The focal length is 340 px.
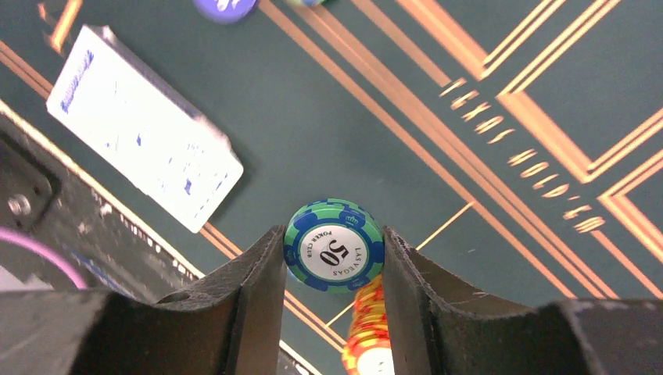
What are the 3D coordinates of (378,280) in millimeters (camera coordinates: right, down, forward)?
(10, 23, 87)

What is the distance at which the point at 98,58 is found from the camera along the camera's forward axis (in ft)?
0.708

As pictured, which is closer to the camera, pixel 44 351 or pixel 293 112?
pixel 44 351

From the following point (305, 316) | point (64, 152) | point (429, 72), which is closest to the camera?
point (305, 316)

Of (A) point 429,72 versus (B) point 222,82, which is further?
(B) point 222,82

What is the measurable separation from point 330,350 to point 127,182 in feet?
0.693

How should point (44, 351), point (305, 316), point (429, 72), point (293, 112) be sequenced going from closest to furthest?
point (44, 351) < point (305, 316) < point (429, 72) < point (293, 112)

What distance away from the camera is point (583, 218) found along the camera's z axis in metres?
0.215

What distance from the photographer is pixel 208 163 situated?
0.745ft

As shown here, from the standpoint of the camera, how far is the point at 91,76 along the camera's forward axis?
22.0 cm

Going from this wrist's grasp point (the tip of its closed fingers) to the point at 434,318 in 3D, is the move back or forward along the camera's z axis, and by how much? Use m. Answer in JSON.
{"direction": "back", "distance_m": 0.111}

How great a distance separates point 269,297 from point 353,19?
0.596 feet

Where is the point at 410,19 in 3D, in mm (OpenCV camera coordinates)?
(42, -101, 198)

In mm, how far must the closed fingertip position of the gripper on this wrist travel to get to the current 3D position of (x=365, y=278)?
60

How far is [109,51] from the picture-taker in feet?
0.702

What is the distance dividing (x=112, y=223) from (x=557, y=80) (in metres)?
0.335

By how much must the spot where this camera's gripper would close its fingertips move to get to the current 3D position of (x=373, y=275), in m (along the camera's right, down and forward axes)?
(0.011, -0.004, -0.058)

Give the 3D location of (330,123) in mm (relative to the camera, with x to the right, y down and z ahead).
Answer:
(-5, -45, 224)

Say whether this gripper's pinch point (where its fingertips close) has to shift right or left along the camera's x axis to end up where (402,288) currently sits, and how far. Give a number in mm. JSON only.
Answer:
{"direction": "right", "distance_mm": 17}

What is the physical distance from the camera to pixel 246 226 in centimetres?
25.7

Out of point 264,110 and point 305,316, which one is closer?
point 305,316

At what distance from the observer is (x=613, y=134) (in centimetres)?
19.8

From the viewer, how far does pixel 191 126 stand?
0.727ft

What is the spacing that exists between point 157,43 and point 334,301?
0.224 m

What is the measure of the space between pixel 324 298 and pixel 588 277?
0.606 ft

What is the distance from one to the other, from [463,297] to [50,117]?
0.319m

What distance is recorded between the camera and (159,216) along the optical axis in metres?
0.268
